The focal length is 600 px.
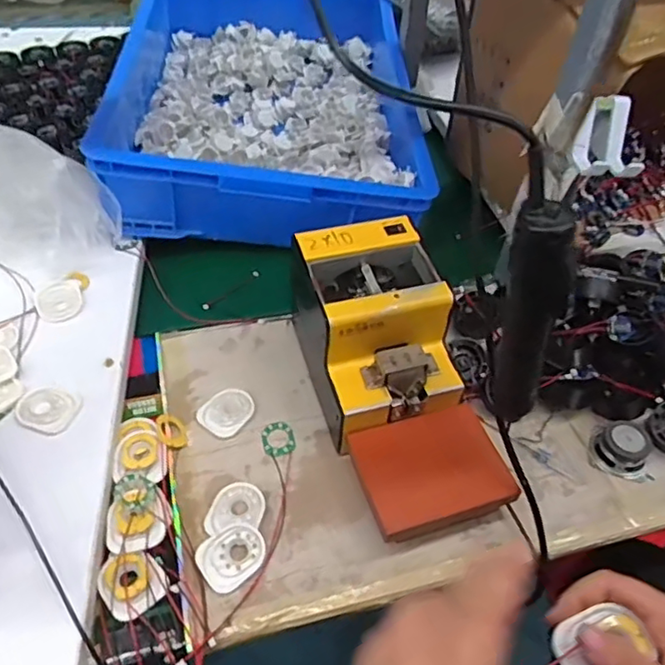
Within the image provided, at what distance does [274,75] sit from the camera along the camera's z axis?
103.5 centimetres

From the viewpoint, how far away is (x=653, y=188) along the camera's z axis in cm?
82.9

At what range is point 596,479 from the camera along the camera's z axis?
59.0 cm

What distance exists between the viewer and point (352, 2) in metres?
1.09

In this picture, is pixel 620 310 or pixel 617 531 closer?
pixel 617 531

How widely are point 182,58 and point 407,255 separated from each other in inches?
26.14

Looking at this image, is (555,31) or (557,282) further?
(555,31)

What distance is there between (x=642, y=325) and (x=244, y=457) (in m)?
0.45

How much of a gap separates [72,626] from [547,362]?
50.4 cm

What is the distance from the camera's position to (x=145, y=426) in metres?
0.61

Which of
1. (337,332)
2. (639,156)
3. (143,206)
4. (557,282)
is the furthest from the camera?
(639,156)

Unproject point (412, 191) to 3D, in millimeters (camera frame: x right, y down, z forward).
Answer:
(96, -169, 723)

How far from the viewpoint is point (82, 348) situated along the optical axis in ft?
2.10

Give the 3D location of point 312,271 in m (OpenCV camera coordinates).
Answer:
(-0.019, -0.058, 0.575)

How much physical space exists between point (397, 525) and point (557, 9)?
0.55 metres

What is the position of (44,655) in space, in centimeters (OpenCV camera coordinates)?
(-21.6, 24.2, 45.3)

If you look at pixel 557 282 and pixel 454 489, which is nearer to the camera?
pixel 557 282

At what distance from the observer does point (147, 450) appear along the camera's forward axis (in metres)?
0.59

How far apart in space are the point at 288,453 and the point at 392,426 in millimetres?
111

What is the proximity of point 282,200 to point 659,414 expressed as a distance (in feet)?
1.55

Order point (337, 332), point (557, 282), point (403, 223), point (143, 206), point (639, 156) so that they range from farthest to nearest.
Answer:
point (639, 156), point (143, 206), point (403, 223), point (337, 332), point (557, 282)

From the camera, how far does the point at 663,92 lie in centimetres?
84.2

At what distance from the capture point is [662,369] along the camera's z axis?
629 mm
